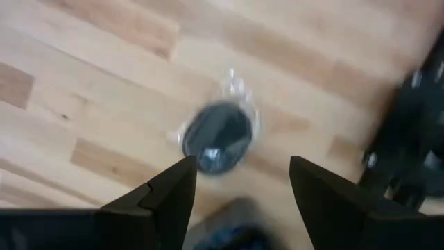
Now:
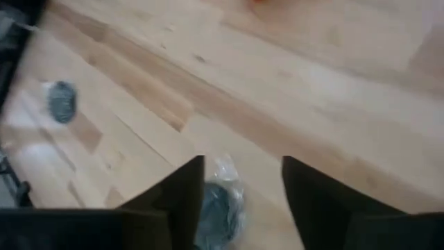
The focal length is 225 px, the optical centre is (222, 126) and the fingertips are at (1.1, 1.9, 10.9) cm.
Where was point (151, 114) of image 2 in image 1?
[119, 41]
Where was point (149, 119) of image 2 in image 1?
[116, 48]
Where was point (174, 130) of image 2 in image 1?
[159, 58]
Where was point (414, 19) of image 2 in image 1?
out of view
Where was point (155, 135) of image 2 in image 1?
[132, 67]
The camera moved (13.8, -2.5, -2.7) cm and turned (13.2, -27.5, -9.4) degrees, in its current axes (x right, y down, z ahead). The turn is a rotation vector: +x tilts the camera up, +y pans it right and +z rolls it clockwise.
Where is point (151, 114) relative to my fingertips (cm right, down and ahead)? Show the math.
Match in image 1: (119, 41)
Lens distortion: small
Without the rotation = (119, 41) rotated by (-13.2, 27.5, 9.4) degrees = (245, 96)
Shift in x = 245 - 151 = 94 px
Pixels from centre = 245 - 222 = 23 px
Depth = (focal length × move right - pixels from centre × move ahead) / shift = (225 × 13.8 - 23 × (-2.7)) / 94 = (3105 - (-62.1)) / 94 = 3167.1 / 94 = 33.7 cm
Right of the camera = (x - centre x) × depth / focal length = (151 - 222) × 33.7 / 225 = -10.6 cm
Down from the camera = (y - centre y) × depth / focal length = (114 - 126) × 33.7 / 225 = -1.8 cm
From the fingertips = (right, down, depth) - fingertips = (-10.6, -1.8, 33.7) - (1.1, 1.9, 10.9) = (-11.7, -3.7, 22.8) cm
Would the fingertips close on that exact spot? no
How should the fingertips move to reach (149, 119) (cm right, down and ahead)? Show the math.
Match in image 1: (116, 48)
Lens distortion: small
Without the rotation = (116, 48) rotated by (-13.2, 27.5, 9.4) degrees = (241, 102)
Shift in x = 241 - 149 = 92 px
Pixels from centre = 241 - 222 = 19 px
Depth = (focal length × move right - pixels from centre × move ahead) / shift = (225 × 13.8 - 19 × (-2.7)) / 92 = (3105 - (-51.3)) / 92 = 3156.3 / 92 = 34.3 cm
Right of the camera ≈ -11.0 cm
Down from the camera ≈ -1.2 cm
From the fingertips = (right, down, depth) - fingertips = (-11.0, -1.2, 34.3) - (1.1, 1.9, 10.9) = (-12.1, -3.1, 23.4) cm
Would the fingertips close on that exact spot? no
